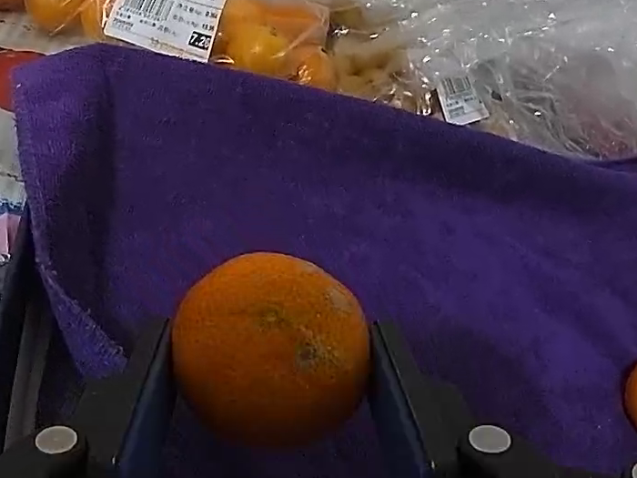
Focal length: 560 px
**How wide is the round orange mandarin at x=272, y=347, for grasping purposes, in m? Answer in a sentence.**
Width-wise, the round orange mandarin at x=272, y=347 comes in at 0.039 meters.

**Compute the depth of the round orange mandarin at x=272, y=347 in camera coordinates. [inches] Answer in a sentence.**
The depth of the round orange mandarin at x=272, y=347 is 3.9 inches.

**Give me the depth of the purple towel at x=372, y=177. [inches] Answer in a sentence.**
The estimated depth of the purple towel at x=372, y=177 from the camera is 9.1 inches.

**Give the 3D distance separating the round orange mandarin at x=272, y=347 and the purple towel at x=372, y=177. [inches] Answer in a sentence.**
A string stretched from the round orange mandarin at x=272, y=347 to the purple towel at x=372, y=177 would measure 5.6 inches.

